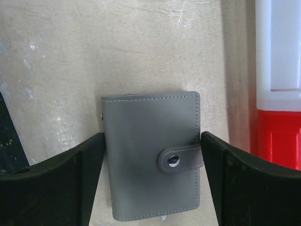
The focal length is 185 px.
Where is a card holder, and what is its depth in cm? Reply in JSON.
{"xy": [146, 118], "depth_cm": 13.5}
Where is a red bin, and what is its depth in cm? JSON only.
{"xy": [282, 141], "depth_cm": 14.2}
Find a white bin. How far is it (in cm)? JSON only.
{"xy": [282, 46], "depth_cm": 12.7}
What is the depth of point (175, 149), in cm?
14.1
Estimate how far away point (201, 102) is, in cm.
16.6
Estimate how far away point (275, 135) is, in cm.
14.3
